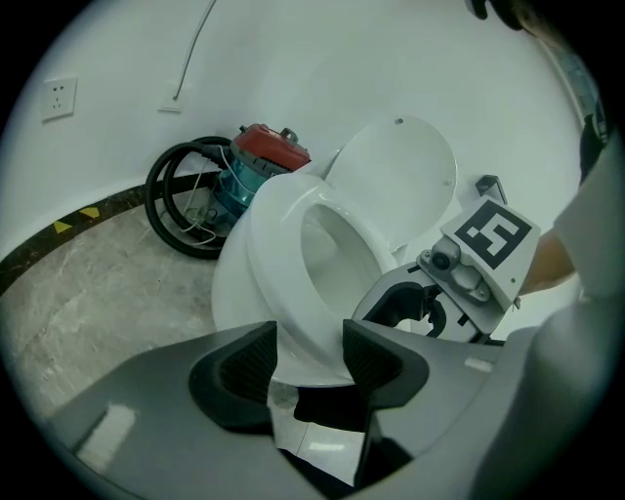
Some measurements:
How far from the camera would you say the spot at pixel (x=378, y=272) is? 0.344m
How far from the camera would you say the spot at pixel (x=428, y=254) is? 0.128m
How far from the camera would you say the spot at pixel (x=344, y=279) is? 0.426m
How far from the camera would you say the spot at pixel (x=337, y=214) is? 0.362m
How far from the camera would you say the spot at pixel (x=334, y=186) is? 0.415m
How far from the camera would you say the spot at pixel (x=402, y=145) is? 0.349m
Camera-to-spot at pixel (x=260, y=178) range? 0.450m
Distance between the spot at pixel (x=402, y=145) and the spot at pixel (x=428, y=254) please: 0.418m
